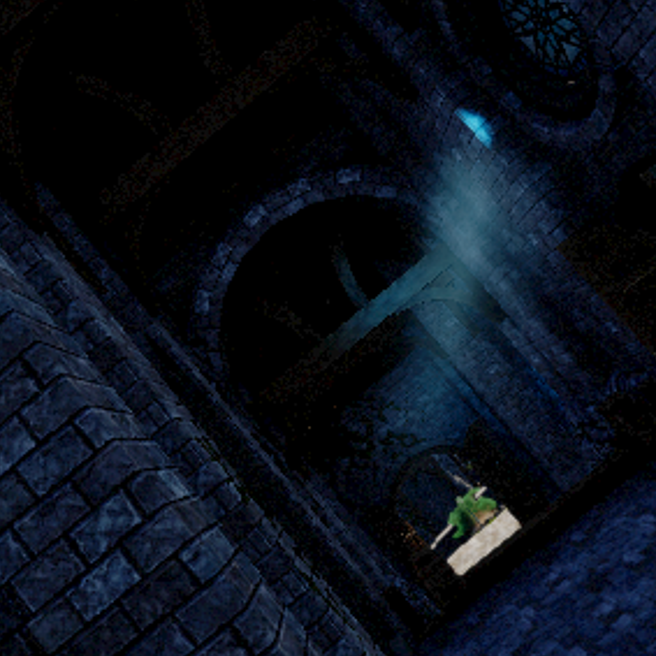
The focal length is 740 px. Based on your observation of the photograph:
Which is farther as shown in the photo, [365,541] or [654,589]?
[365,541]

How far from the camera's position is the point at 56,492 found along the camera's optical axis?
309 centimetres

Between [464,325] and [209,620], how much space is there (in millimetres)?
15795

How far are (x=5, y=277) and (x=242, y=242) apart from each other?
8.82 m

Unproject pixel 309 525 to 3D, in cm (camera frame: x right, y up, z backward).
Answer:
(-26, -237, -864)

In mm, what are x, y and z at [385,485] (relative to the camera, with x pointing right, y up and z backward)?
(1516, -4521, -20766)

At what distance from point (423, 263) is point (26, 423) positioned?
34.8ft

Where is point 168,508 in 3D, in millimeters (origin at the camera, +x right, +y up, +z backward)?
(-706, -796, -3101)

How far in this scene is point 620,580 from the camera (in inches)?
267

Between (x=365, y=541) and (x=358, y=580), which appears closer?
(x=358, y=580)

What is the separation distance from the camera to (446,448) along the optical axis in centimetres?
2125

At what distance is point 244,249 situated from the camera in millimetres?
12334

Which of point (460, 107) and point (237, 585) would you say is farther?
point (460, 107)

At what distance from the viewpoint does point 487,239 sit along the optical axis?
40.0 ft

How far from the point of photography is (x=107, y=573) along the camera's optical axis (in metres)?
3.04

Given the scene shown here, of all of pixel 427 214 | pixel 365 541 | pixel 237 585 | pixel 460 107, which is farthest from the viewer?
pixel 365 541

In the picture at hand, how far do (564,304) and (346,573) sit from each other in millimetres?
5778

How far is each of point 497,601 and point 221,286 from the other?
21.4ft

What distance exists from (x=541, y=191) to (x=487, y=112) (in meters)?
1.14

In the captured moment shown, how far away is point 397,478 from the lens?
21090mm

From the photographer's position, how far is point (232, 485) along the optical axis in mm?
5155

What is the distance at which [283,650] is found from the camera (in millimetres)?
3064

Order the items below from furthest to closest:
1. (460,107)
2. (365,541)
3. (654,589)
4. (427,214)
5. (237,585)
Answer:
(365,541) → (427,214) → (460,107) → (654,589) → (237,585)
